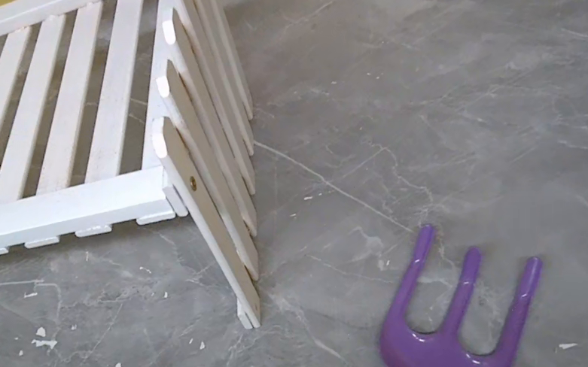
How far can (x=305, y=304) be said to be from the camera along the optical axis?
0.341 m

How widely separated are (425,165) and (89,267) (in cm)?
26.7

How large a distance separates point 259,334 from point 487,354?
0.136 metres

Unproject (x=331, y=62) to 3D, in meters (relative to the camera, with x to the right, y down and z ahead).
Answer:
(0.028, -0.094, 0.480)

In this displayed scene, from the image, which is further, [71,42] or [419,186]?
[419,186]

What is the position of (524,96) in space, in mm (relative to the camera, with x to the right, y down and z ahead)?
(163, -54, 420)

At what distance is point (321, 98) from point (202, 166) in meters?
0.212

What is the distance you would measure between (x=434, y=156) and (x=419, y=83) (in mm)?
73

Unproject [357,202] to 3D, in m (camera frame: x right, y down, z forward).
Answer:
(0.044, 0.016, 0.385)

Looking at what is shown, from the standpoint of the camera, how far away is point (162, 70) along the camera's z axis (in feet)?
0.769

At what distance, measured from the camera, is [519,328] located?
0.309m

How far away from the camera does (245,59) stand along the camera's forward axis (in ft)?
1.662

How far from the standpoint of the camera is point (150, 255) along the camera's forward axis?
0.384 m

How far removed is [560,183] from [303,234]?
0.167 metres

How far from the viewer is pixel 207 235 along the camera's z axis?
0.253m

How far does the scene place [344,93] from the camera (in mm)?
455

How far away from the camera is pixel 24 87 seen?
1.035 ft

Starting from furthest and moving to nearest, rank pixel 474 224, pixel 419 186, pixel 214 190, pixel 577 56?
1. pixel 577 56
2. pixel 419 186
3. pixel 474 224
4. pixel 214 190

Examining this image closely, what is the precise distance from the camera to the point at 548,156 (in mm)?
384

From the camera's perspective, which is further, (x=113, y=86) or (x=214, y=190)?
(x=113, y=86)

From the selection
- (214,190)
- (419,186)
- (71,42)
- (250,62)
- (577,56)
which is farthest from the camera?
(250,62)

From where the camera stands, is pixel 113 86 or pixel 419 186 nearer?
pixel 113 86

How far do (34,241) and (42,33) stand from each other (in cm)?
17.5
